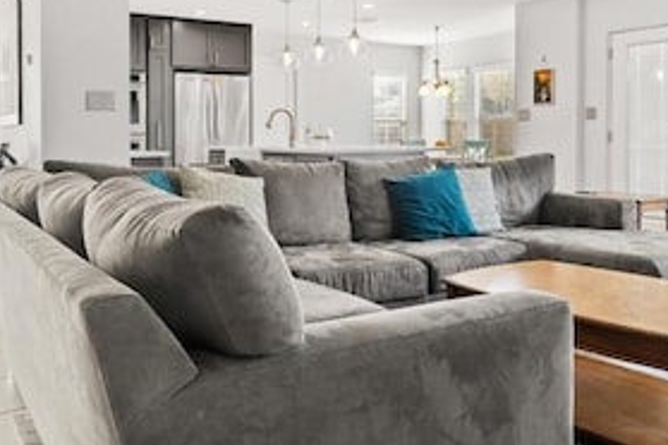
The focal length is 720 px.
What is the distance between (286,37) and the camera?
30.7ft

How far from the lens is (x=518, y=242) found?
3.75 m

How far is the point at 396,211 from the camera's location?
400 cm

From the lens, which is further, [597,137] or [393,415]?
[597,137]

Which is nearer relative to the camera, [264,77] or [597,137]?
[597,137]

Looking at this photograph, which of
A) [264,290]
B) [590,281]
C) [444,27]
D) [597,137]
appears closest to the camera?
[264,290]

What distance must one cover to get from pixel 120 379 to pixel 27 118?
400 cm

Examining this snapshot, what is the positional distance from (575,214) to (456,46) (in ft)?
20.6

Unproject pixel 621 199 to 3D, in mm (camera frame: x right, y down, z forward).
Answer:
(1753, -140, 4185)

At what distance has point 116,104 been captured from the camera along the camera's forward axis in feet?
14.9

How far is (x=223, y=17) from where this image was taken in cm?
835

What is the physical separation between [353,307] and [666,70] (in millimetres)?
4778

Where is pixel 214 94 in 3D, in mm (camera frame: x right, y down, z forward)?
(-1357, -1515, 8438)

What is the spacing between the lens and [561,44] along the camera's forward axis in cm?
680

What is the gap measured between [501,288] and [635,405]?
0.61 metres

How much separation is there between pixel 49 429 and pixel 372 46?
8.96m

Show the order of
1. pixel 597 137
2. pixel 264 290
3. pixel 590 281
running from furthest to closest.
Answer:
1. pixel 597 137
2. pixel 590 281
3. pixel 264 290

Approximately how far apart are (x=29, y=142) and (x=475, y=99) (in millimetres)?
6457

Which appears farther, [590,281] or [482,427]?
[590,281]

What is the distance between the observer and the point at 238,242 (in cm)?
131

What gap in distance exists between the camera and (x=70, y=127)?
14.5ft

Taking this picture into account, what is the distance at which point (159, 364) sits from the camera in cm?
121

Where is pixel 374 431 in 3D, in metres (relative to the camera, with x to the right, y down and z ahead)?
(0.09, 0.40, 1.42)
